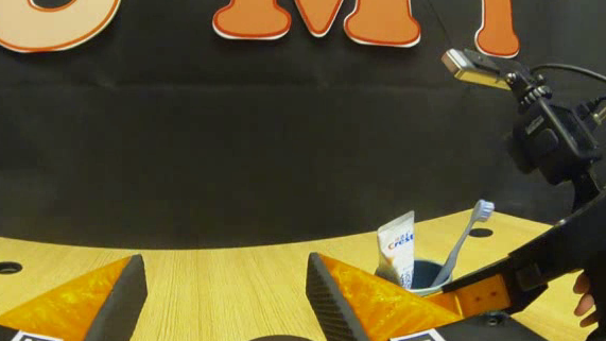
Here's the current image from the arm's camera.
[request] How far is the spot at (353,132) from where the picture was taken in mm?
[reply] I'd estimate 585 millimeters.
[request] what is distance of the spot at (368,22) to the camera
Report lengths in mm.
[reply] Around 519 millimeters.
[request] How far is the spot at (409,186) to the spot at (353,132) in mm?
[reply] My estimate is 189 millimeters.
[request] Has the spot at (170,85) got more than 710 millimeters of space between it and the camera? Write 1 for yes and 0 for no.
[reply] 0
